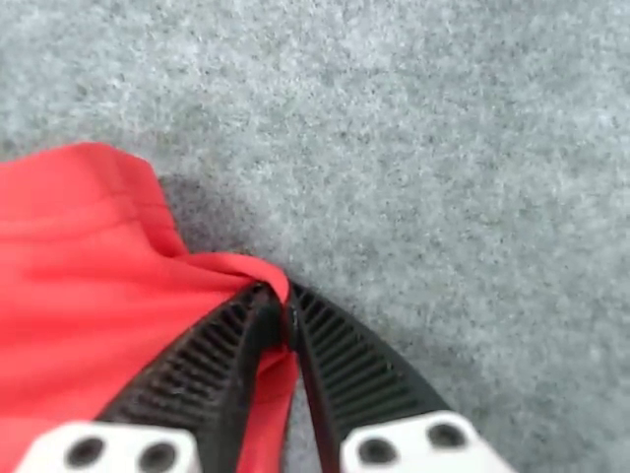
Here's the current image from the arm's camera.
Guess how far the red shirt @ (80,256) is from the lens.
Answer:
0.117 meters.
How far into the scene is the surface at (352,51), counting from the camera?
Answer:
0.136 meters.
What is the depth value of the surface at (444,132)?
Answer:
0.136 meters.
